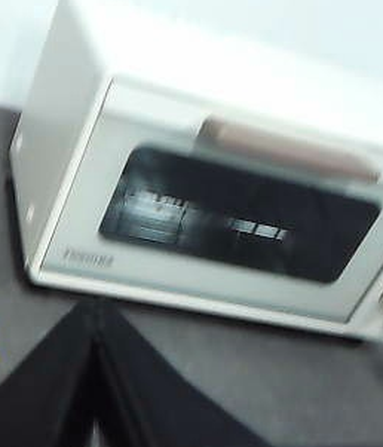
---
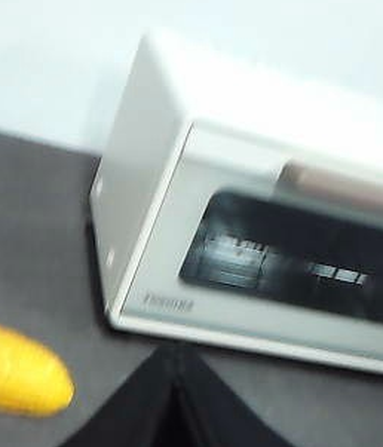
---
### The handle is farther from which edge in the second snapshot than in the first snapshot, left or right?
Left

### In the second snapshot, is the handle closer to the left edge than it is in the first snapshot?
No

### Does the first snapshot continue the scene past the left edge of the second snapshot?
No

